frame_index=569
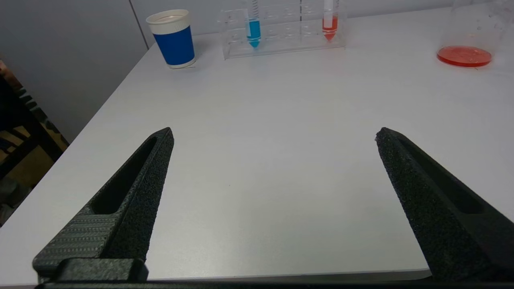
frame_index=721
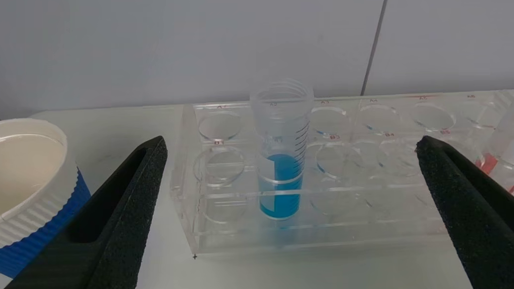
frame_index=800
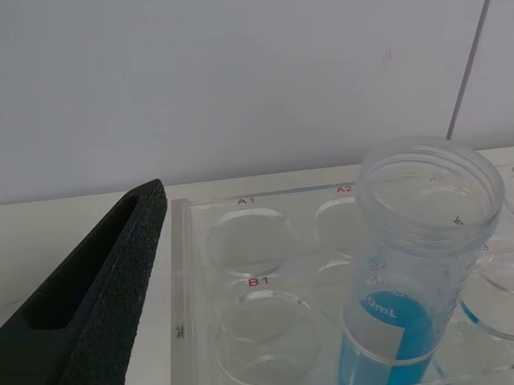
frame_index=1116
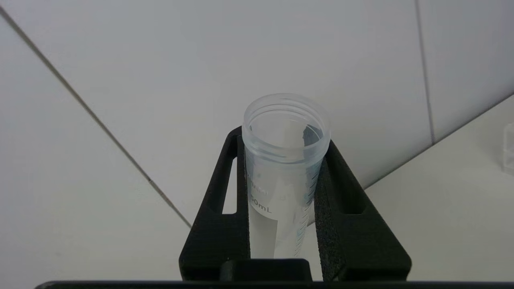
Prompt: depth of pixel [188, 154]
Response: Around 30.8cm

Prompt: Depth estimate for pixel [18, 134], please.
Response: Around 24.8cm

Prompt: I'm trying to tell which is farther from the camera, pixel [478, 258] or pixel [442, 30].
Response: Pixel [442, 30]

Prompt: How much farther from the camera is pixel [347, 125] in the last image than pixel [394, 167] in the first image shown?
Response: 26.2cm

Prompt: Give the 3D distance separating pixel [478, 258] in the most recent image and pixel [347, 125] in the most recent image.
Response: Around 20.7cm

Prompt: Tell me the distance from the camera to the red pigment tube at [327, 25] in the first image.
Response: Around 49.0cm

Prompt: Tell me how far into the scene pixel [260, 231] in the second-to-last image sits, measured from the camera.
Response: Around 16.5cm

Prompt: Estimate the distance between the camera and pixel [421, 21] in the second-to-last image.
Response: Around 24.1cm

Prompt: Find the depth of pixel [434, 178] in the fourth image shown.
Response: Around 37.9cm

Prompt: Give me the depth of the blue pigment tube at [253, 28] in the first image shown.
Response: Around 49.1cm

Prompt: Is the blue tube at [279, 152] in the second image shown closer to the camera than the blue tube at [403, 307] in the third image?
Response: No

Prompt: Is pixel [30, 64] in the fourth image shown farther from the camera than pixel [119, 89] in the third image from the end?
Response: No

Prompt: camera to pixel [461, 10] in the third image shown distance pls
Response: Around 23.9cm

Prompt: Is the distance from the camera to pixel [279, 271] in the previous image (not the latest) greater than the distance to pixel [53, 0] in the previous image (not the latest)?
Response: No

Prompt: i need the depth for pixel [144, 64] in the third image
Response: Around 23.8cm

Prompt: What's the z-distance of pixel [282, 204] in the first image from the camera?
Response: Around 25.1cm

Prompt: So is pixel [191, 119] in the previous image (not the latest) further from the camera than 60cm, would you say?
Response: No

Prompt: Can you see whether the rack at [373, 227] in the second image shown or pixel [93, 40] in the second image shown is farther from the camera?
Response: Pixel [93, 40] in the second image shown

